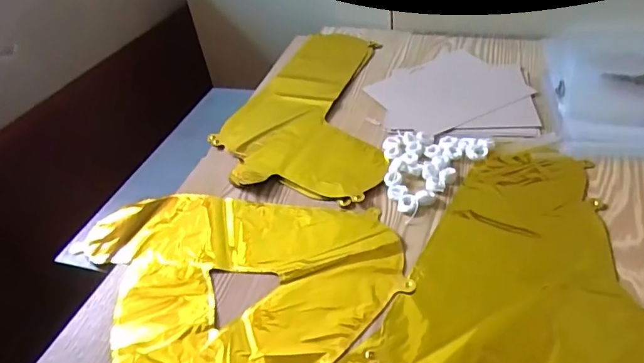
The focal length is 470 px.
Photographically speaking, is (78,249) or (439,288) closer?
(439,288)

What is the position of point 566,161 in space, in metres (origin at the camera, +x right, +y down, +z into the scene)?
(0.290, -0.023, 0.559)

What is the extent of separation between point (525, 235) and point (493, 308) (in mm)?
100

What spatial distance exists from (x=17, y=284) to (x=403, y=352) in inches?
34.56

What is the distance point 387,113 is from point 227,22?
59.5 cm

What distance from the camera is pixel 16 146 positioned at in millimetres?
885

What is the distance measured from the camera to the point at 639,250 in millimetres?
450

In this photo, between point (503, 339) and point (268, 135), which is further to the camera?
point (268, 135)

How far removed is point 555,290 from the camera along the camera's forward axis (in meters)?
0.426

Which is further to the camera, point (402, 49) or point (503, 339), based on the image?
point (402, 49)

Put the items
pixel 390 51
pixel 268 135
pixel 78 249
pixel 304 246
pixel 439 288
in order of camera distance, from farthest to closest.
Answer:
pixel 390 51
pixel 268 135
pixel 78 249
pixel 304 246
pixel 439 288

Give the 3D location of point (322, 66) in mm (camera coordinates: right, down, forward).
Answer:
(1, -196, 802)

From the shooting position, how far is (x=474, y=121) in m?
0.653

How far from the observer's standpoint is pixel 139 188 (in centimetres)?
66.8

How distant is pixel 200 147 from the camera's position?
2.451 ft

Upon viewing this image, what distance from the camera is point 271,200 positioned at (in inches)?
22.40

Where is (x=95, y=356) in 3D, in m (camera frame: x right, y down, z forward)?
(-0.206, 0.159, 0.430)

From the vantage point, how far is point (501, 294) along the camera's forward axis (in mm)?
429

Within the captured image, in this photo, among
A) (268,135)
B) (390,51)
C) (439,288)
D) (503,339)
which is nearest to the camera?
(503,339)

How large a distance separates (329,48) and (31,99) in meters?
0.629

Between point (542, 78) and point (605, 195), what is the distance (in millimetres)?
266

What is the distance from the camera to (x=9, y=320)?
95.0 centimetres

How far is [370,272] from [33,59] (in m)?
0.865
